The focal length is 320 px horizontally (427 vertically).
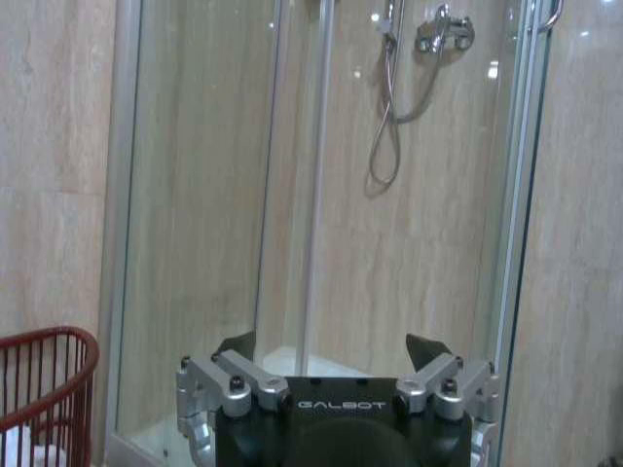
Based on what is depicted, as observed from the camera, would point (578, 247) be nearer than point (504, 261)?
No

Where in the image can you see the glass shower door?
[214, 194]

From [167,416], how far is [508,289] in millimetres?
809

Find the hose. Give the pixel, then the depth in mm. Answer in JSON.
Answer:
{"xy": [386, 106], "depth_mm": 1297}

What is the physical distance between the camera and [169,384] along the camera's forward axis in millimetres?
656

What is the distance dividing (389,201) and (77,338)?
103.9cm

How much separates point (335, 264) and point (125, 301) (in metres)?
0.82

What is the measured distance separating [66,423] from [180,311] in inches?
8.53

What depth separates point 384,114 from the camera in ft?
4.28

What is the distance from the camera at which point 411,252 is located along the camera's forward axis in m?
1.23

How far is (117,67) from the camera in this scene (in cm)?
67.0

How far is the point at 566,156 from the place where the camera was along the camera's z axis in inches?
42.24

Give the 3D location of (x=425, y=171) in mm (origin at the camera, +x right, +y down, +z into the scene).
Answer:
(420, -187, 1224)

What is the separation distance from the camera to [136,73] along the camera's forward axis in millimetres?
680

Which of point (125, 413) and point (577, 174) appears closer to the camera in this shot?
point (125, 413)

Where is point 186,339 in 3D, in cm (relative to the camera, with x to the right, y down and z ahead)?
(-26.1, 15.5, 63.9)

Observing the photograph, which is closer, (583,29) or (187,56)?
(187,56)

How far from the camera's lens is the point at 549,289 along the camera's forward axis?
1.08m

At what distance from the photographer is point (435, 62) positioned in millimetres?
1074
